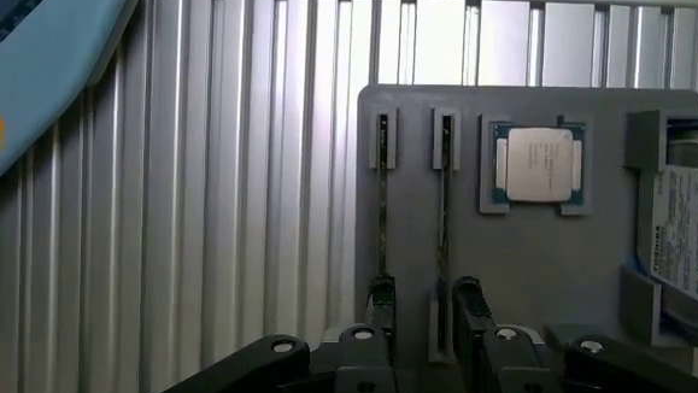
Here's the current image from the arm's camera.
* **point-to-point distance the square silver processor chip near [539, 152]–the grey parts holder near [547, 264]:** 0.070 meters
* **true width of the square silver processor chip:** 0.038 meters
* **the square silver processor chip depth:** 0.271 meters
